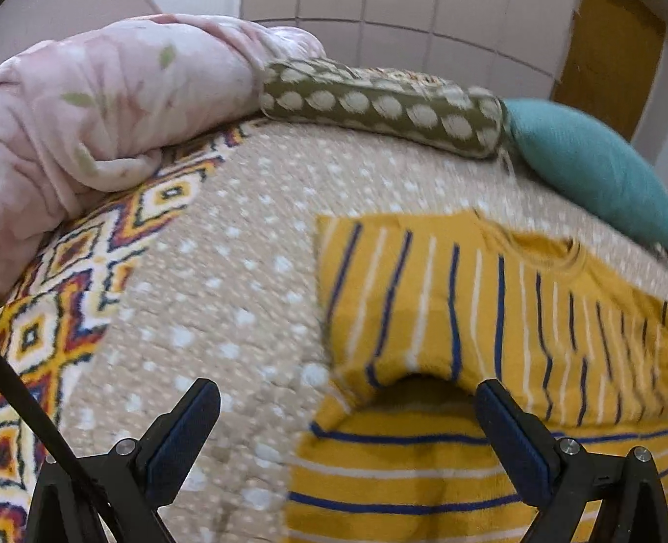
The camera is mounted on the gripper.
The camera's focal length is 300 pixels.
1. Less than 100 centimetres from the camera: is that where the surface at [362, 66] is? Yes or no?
No
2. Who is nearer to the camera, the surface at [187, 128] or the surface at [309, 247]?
The surface at [309, 247]
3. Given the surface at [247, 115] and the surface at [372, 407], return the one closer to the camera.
The surface at [372, 407]
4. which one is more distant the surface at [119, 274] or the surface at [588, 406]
The surface at [119, 274]
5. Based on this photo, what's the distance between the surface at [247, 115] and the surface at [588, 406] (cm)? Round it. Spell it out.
Sixty-six centimetres
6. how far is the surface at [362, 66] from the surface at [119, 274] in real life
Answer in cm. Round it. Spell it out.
One hundred ninety-seven centimetres
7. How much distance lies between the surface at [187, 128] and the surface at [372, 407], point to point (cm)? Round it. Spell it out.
Forty-five centimetres
